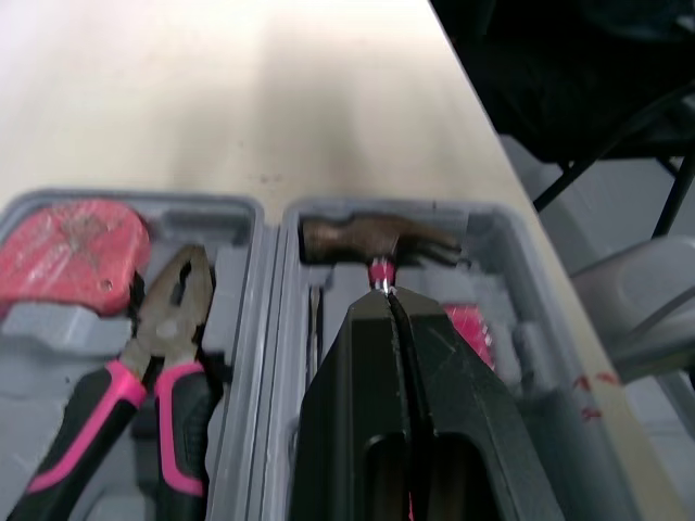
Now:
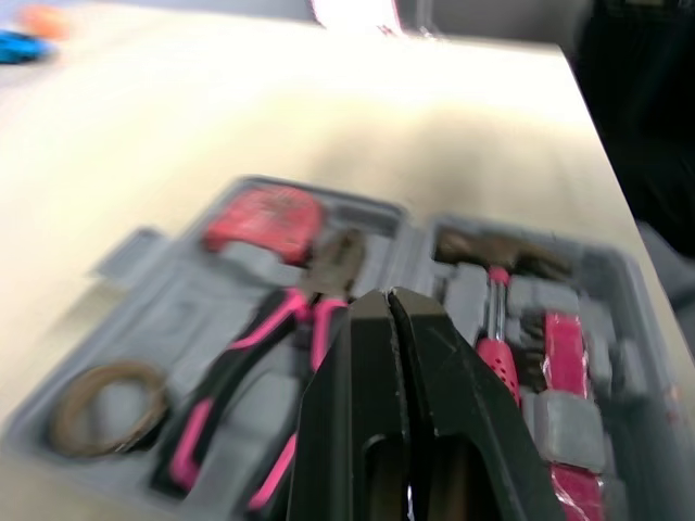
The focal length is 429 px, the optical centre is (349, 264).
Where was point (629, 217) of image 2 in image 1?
[504, 160]
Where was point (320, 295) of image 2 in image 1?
[160, 361]
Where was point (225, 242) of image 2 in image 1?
[7, 309]
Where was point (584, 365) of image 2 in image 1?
hidden
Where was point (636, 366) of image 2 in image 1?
[543, 354]
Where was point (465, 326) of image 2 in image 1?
hidden
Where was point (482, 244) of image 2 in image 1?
[357, 233]
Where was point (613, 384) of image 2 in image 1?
[523, 382]
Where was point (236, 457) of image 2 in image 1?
out of view
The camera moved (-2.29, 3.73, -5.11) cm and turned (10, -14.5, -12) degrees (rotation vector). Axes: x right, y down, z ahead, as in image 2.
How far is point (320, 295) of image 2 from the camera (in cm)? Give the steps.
In image 1: (160, 361)
Lens distortion: small
Without the rotation = (160, 361) rotated by (-10, 14.5, 12) degrees = (250, 402)
Shift in y = 402 - 295 = 107 px
Pixels from centre = 402 - 264 = 138 px
Depth = (focal length * move down - pixels from centre * move ahead) / shift = (429 * 3.73 - 138 * (-5.11)) / 107 = (1600.17 - (-705.18)) / 107 = 2305.35 / 107 = 21.5 cm
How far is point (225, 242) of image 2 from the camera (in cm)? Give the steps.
In image 1: (7, 309)
Lens distortion: small
Without the rotation = (7, 309) rotated by (-10, 14.5, 12) degrees = (144, 321)
Shift in x = 144 - 225 = -81 px
Pixels from centre = 144 - 349 = -205 px
Depth = (focal length * move right - pixels from centre * move ahead) / shift = (429 * (-2.29) - (-205) * (-5.11)) / (-81) = (-982.41 - 1047.55) / (-81) = -2029.96 / (-81) = 25.1 cm
